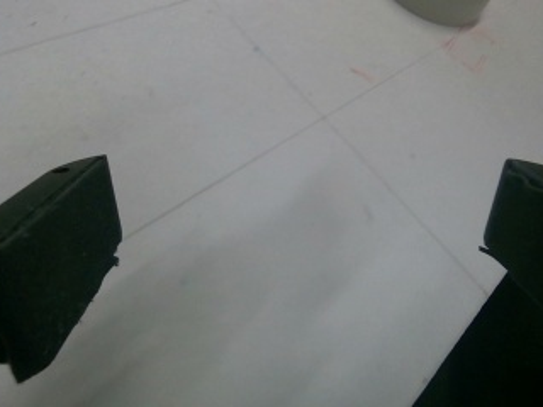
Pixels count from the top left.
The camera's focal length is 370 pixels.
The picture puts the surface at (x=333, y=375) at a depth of 12.5 centimeters.
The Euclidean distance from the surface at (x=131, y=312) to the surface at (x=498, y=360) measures 14.0 centimeters.
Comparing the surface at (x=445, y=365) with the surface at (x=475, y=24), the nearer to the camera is the surface at (x=445, y=365).
